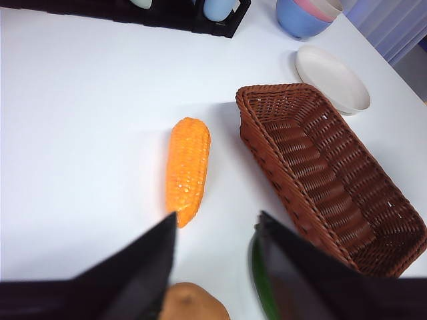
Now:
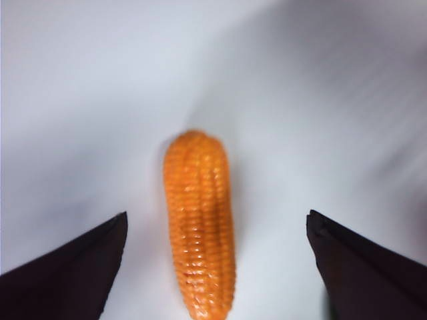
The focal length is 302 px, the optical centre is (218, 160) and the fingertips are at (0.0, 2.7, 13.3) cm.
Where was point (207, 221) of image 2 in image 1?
[195, 157]
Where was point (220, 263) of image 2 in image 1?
[198, 180]
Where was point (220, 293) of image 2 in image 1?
[195, 197]
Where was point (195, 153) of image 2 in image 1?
[196, 124]
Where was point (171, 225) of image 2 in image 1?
[170, 158]
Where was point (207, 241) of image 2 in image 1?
[193, 166]
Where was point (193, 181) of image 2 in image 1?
[192, 136]
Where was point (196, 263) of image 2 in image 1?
[184, 176]
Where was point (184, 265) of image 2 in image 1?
[176, 177]
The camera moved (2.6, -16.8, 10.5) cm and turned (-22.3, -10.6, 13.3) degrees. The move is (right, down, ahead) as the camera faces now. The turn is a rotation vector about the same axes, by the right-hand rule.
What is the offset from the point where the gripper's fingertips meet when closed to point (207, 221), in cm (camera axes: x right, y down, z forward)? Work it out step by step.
In image 1: (195, 157)
Lens distortion: small
Without the rotation = (195, 157) rotated by (22.3, 10.6, -13.3) degrees = (237, 32)
Shift in y = 32 - 221 = -189 px
Pixels from centre = 32 - 160 = -128 px
Depth = (focal length · move down - pixels from centre · move ahead) / shift = (302 · (-16.8) - (-128) · 10.5) / (-189) = (-5073.6 - (-1344)) / (-189) = -3729.6 / (-189) = 19.7 cm
Right of the camera = (x - centre x) · depth / focal length = (207 - 218) · 19.7 / 302 = -0.7 cm
Down from the camera = (y - centre y) · depth / focal length = (221 - 160) · 19.7 / 302 = 4.0 cm
Offset = (right, down, depth) - fingertips = (-0.7, 4.0, 19.7) - (0.0, 2.7, 13.3) = (-0.7, 1.3, 6.4) cm
Between the fingers? no
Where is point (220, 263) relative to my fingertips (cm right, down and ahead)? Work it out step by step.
In image 1: (198, 180)
Lens distortion: small
Without the rotation = (198, 180) rotated by (22.3, 10.6, -13.3) degrees = (246, 57)
Shift in y = 57 - 263 = -206 px
Pixels from centre = 57 - 160 = -103 px
Depth = (focal length · move down - pixels from centre · move ahead) / shift = (302 · (-16.8) - (-103) · 10.5) / (-206) = (-5073.6 - (-1081.5)) / (-206) = -3992.1 / (-206) = 19.4 cm
Right of the camera = (x - centre x) · depth / focal length = (220 - 218) · 19.4 / 302 = 0.1 cm
Down from the camera = (y - centre y) · depth / focal length = (263 - 160) · 19.4 / 302 = 6.6 cm
Offset = (right, down, depth) - fingertips = (0.1, 6.6, 19.4) - (0.0, 2.7, 13.3) = (0.1, 3.9, 6.1) cm
Between the fingers? no
